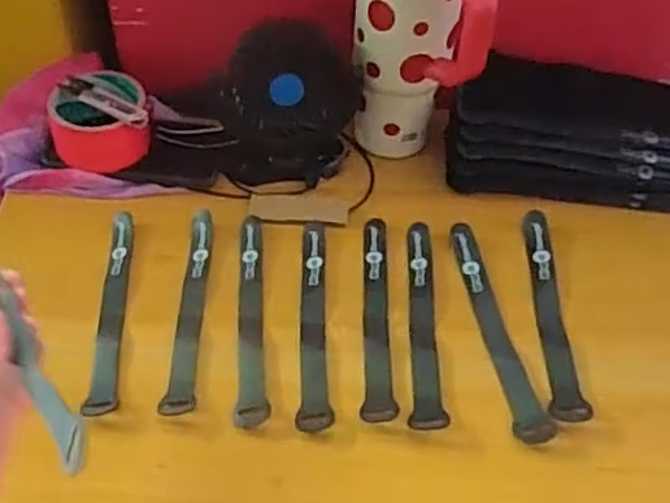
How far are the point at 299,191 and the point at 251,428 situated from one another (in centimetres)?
23.7

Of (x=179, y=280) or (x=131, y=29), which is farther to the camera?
(x=131, y=29)

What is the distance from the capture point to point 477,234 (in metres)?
0.642

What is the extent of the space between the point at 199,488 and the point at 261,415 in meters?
0.065

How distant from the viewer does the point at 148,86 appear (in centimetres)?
74.4

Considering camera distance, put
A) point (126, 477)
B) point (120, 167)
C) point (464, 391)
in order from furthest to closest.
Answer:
1. point (120, 167)
2. point (464, 391)
3. point (126, 477)

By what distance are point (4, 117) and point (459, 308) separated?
458mm

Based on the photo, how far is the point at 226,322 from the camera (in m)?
0.574

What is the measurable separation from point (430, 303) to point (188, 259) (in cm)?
20.0

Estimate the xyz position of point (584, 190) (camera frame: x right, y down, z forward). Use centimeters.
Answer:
(21.6, -5.3, 67.6)

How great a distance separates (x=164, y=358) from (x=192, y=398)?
0.043 meters

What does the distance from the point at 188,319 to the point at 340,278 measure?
0.127 meters

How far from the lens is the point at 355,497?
1.689 feet

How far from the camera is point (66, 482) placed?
1.546ft

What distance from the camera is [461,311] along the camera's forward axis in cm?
59.2

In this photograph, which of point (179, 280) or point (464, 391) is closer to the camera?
point (464, 391)

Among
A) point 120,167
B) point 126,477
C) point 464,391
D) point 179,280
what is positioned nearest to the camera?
point 126,477

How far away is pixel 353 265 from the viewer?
2.025 ft

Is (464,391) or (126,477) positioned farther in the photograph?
(464,391)

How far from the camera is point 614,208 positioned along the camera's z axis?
648mm

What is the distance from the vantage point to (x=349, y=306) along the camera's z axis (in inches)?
23.24

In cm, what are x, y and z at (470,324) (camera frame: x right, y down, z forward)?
(10.3, 5.6, 58.4)

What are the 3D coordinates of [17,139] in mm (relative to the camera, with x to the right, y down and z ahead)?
(-300, -106, 678)
